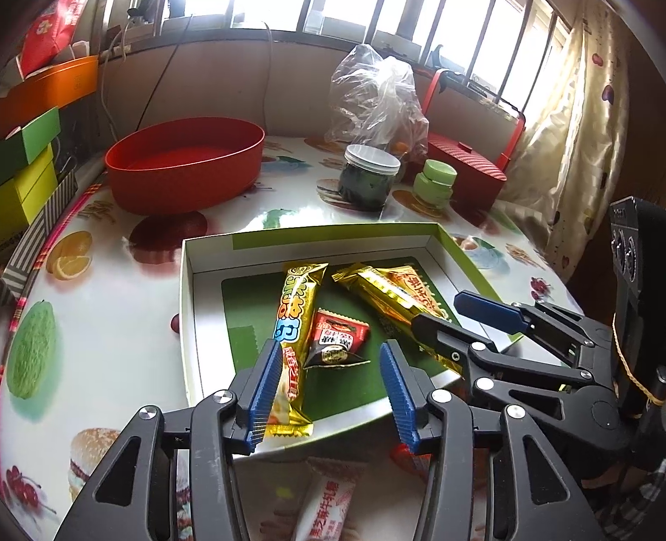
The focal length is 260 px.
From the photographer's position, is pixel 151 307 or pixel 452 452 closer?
pixel 452 452

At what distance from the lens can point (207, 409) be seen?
0.219 feet

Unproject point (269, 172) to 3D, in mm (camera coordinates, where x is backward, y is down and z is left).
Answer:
(-336, -136, 87)

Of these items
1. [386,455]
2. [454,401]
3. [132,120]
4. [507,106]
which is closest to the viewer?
[454,401]

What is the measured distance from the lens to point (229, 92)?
381 millimetres

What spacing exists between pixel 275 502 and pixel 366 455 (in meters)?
0.061

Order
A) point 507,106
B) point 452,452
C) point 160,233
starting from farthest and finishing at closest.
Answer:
point 507,106 > point 160,233 > point 452,452

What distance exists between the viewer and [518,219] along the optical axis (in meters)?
0.594

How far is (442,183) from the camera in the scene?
13.44 inches

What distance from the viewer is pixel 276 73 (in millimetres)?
382

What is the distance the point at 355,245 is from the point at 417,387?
0.167 m

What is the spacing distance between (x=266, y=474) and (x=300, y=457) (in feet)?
0.074

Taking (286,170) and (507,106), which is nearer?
(286,170)

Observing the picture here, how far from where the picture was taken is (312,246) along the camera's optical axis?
219 mm

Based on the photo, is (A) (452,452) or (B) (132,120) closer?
(A) (452,452)

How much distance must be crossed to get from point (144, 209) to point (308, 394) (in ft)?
0.796

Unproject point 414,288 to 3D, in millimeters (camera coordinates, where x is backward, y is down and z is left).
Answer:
(-203, 15, -65)

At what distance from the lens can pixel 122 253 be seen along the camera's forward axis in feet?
0.602

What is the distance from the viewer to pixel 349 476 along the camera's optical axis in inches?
4.17

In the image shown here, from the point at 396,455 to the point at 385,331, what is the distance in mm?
94

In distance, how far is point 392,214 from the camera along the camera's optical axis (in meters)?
0.324

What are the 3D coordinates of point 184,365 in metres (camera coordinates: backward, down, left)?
(-0.106, 0.045, 0.072)

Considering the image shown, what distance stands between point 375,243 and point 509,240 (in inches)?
11.83
